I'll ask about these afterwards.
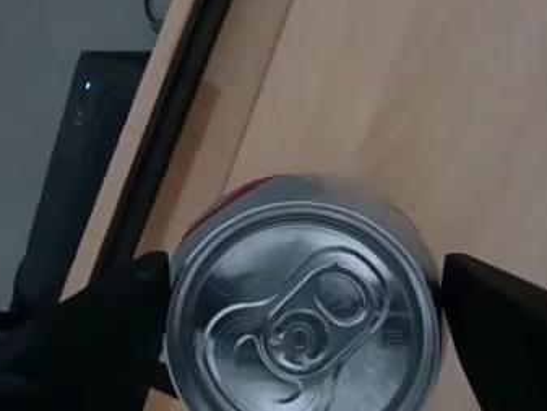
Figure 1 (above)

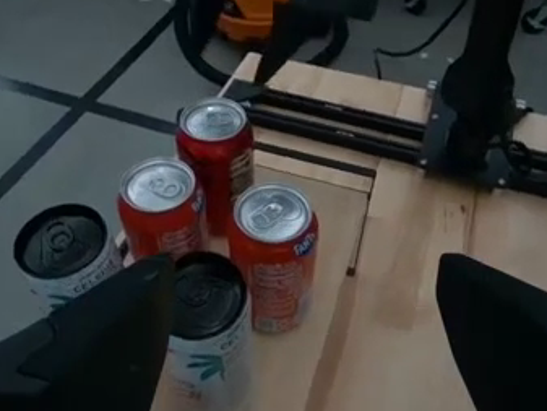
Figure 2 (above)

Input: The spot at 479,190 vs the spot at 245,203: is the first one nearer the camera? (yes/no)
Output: No
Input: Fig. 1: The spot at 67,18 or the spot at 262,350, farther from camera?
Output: The spot at 67,18
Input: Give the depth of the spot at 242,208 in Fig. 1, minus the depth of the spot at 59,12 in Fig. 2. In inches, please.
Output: -102.0 inches
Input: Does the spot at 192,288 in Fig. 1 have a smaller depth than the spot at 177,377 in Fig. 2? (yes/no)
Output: Yes
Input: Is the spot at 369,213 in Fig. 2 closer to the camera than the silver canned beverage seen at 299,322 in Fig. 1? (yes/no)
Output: No
